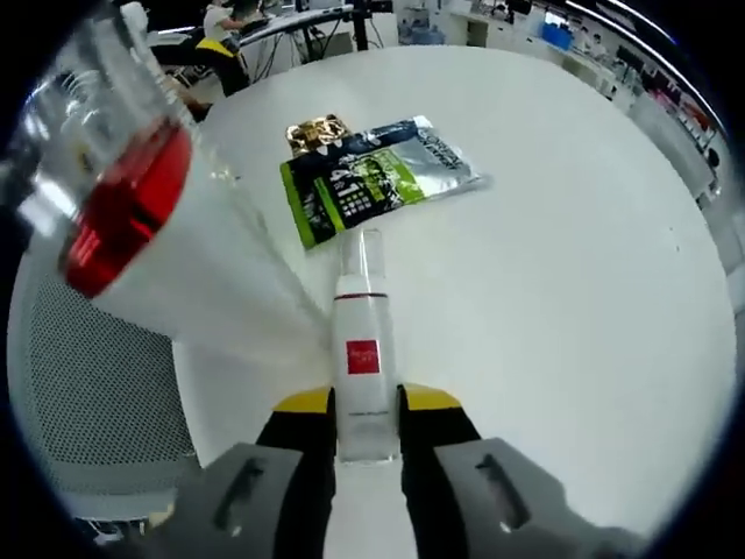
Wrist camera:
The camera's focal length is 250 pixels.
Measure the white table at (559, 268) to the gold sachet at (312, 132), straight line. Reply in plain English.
The direct distance between the white table at (559, 268) and the gold sachet at (312, 132) works out to 26.6cm.
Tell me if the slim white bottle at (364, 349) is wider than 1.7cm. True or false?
True
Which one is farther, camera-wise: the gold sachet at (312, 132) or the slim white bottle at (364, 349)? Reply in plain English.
Between the gold sachet at (312, 132) and the slim white bottle at (364, 349), the more distant from the lens is the gold sachet.
